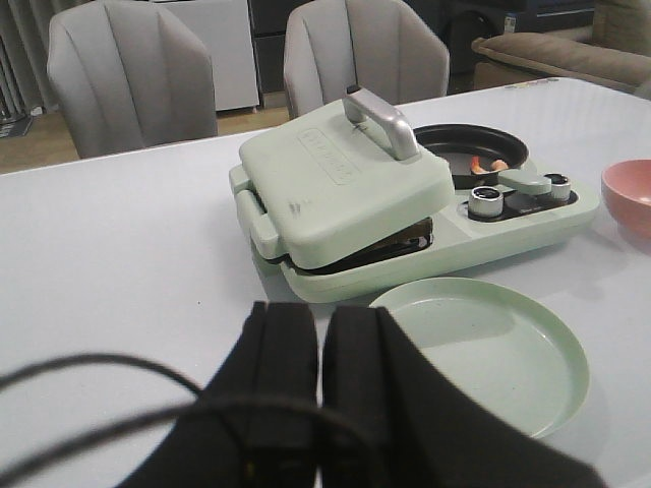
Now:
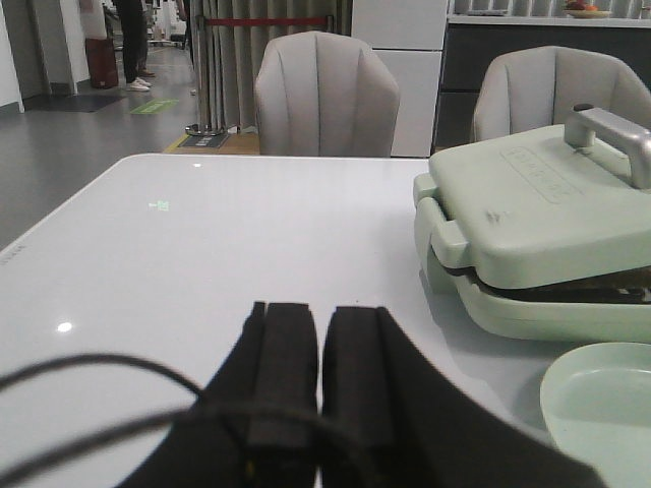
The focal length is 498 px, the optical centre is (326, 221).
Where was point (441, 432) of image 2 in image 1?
on the gripper
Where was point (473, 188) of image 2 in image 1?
[277, 179]
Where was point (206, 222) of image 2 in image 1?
[27, 256]
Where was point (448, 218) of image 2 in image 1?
[263, 208]
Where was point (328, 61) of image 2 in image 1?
[124, 30]
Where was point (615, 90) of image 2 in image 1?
[401, 30]
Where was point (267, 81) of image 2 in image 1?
[60, 64]
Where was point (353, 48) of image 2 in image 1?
[149, 13]
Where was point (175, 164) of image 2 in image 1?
out of view
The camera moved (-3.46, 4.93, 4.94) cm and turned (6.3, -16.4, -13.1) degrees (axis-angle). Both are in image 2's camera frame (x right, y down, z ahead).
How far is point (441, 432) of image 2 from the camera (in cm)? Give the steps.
Match in image 1: it moves with the camera, so can't triangulate
Depth ≈ 6.8 cm
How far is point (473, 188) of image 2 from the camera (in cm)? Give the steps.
Match in image 1: (277, 179)
Lens distortion: small
Corrected for the turn = (277, 179) rotated by (-6.3, 16.4, 13.1) degrees = (424, 240)
Shift in y = 240 − 188 = 52 px
Pixels from centre = 240 − 221 = 19 px
Depth = (focal length × move down − pixels from centre × move ahead) / shift = (498 × 4.93 − 19 × 4.94) / 52 = (2455.14 − 93.86) / 52 = 2361.28 / 52 = 45.4 cm
